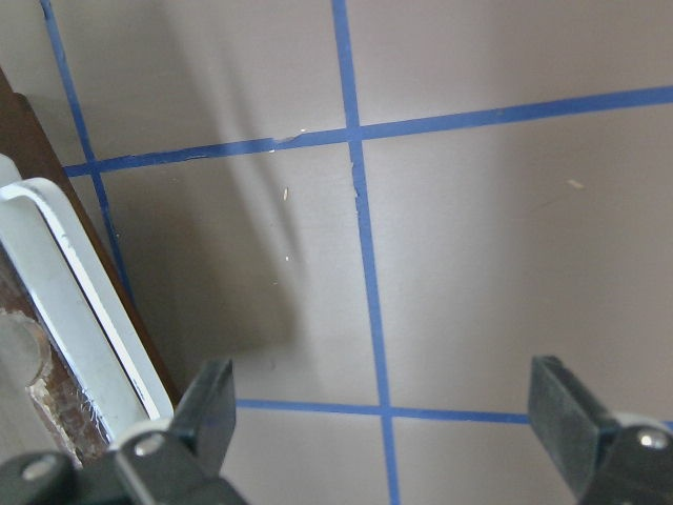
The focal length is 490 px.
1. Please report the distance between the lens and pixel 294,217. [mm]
~382 mm
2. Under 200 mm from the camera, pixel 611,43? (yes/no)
no
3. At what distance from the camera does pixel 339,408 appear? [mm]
~434 mm
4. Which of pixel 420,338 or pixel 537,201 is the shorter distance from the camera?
pixel 537,201
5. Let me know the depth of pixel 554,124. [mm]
~307 mm
